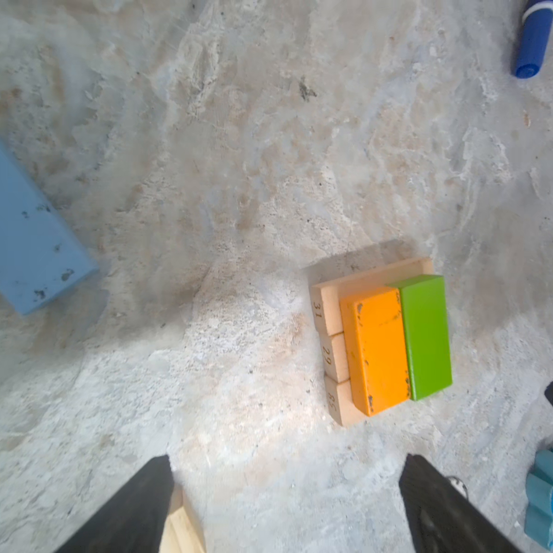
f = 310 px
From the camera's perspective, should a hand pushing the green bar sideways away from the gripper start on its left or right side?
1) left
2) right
1) left
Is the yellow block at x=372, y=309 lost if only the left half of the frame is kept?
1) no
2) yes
2) yes
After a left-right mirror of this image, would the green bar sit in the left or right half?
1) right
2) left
2) left
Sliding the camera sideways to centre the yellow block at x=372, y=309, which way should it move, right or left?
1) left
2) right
2) right
